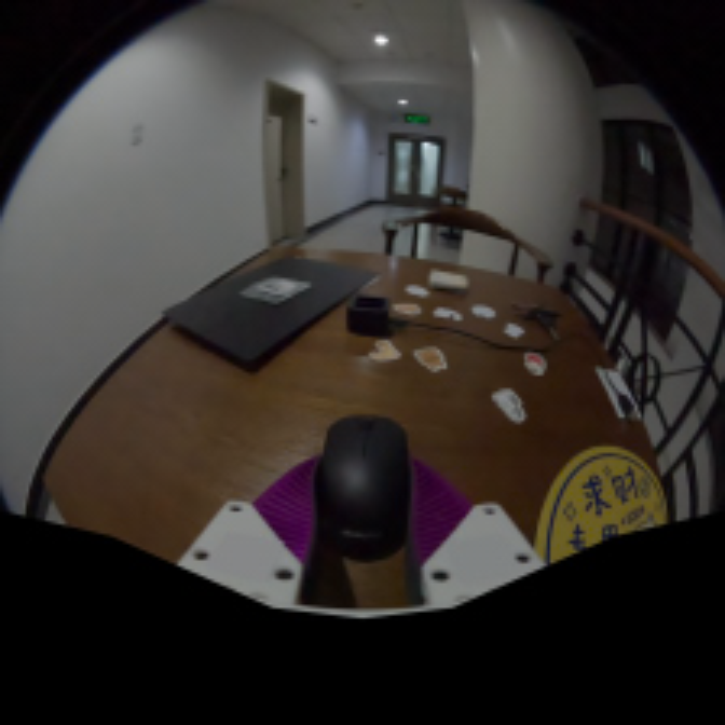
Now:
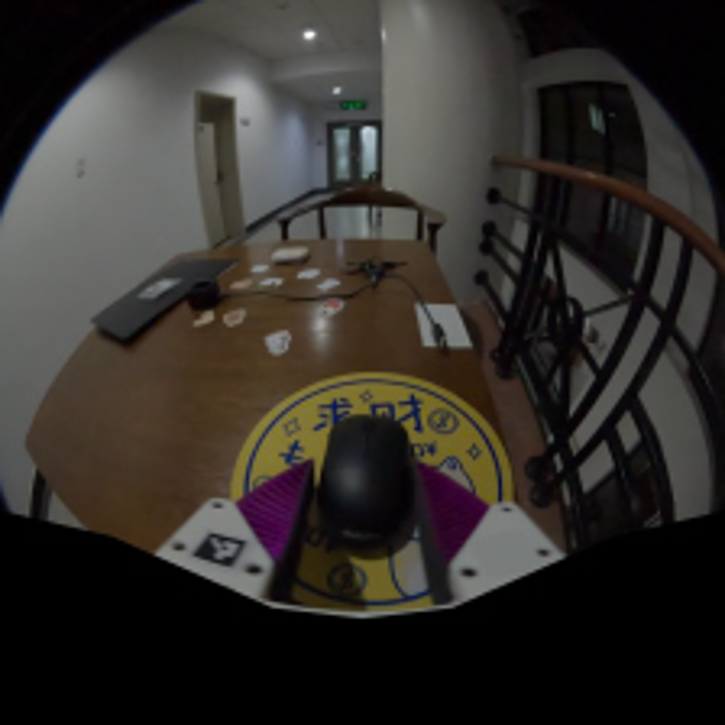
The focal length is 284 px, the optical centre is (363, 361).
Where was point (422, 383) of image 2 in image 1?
[630, 456]
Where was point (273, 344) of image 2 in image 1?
[507, 408]
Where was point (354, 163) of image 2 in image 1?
[414, 178]
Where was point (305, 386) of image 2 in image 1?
[564, 464]
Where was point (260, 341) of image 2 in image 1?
[489, 401]
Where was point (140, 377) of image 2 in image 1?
[311, 435]
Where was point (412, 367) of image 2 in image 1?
[620, 439]
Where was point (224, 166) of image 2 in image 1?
[289, 164]
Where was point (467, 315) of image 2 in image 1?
hidden
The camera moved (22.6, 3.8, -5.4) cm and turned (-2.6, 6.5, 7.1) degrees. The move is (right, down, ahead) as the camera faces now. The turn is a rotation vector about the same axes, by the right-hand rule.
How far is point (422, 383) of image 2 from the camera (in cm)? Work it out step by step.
Match in image 1: (630, 456)
Lens distortion: too large to triangulate
Depth: about 27.4 cm
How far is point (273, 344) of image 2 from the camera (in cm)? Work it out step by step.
Match in image 1: (507, 408)
Lens distortion: too large to triangulate
Depth: about 32.6 cm
